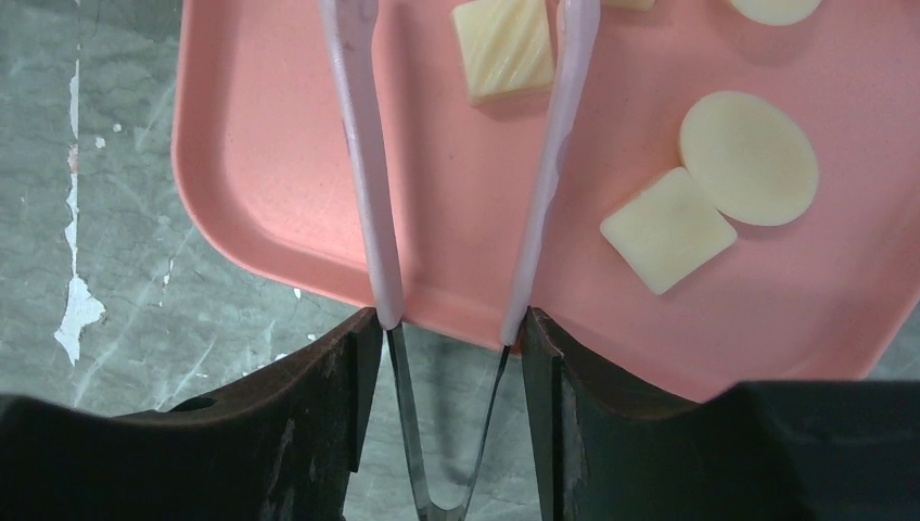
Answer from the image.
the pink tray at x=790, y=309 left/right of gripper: right
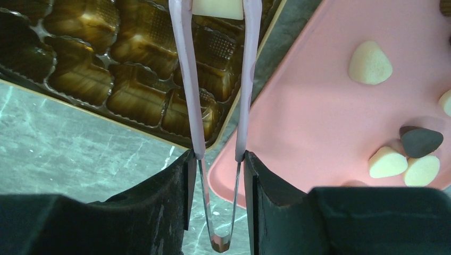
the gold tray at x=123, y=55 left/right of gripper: left
